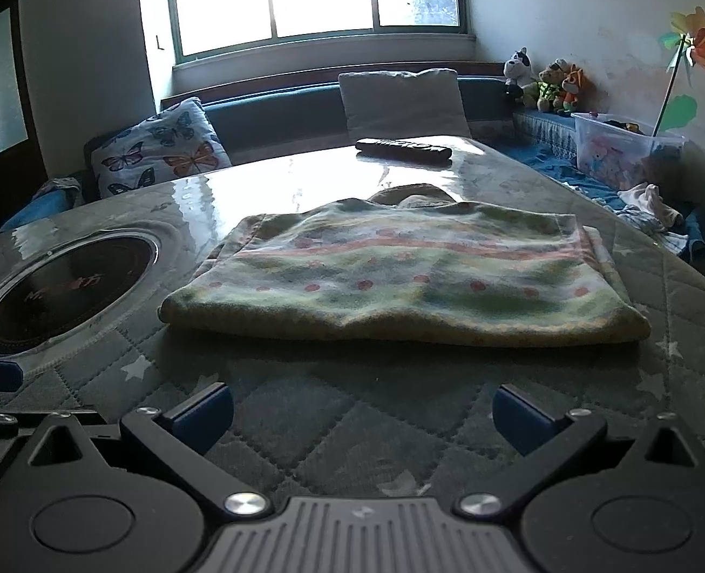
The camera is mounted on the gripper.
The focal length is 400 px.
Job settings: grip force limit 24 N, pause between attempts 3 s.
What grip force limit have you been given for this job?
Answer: 24 N
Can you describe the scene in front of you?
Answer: A folded, multicoloured cloth lies on a table with a dark quilted covering in front, and a black remote control is further back. Behind the table there is blue seating with cushions beneath a bright window. On the right are some stuffed toys, a clear plastic bin and a colourful pinwheel.
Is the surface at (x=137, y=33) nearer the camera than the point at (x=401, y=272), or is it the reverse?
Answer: The point at (x=401, y=272)
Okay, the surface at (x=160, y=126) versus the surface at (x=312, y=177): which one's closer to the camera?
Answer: The surface at (x=312, y=177)
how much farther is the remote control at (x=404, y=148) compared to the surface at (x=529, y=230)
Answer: 277 millimetres
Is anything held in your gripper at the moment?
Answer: No, your gripper is open and holding nothing.
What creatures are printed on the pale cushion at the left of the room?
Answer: Butterflies
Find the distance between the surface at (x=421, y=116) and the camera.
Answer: 1777 millimetres
